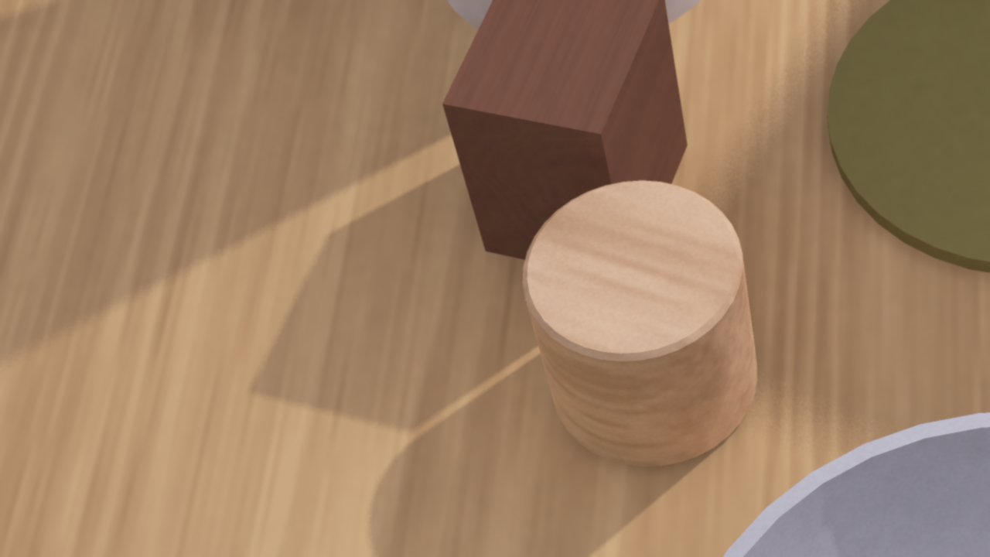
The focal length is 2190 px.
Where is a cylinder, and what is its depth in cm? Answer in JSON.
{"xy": [643, 322], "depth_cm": 41.3}
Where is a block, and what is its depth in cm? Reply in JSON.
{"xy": [562, 109], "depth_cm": 43.4}
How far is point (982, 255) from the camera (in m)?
0.453
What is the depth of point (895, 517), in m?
0.397
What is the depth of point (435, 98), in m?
0.509
